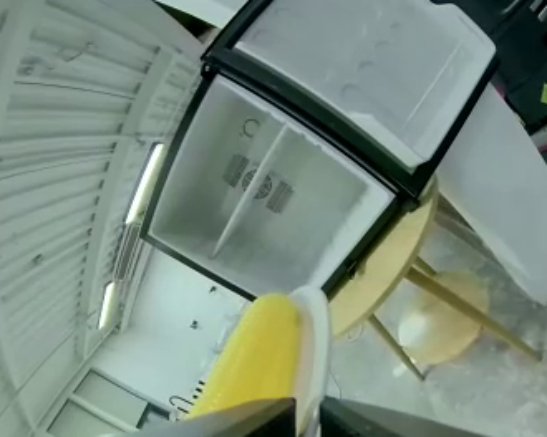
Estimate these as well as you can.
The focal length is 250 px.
What is the depth value of the corn at x=256, y=353? Answer in cm.

11.9 cm

Quick one: depth of pixel x=121, y=408? Answer in cm.

364.0 cm

What's the as-the-crow-flies distance from pixel x=135, y=129 to pixel x=468, y=168? Answer in cm.

325.4 cm

What is the depth value of pixel x=340, y=224? Answer in cm.

68.8 cm

Give me the direct distance from the corn at x=256, y=353 to pixel x=478, y=126. Answer in cm.

66.8 cm

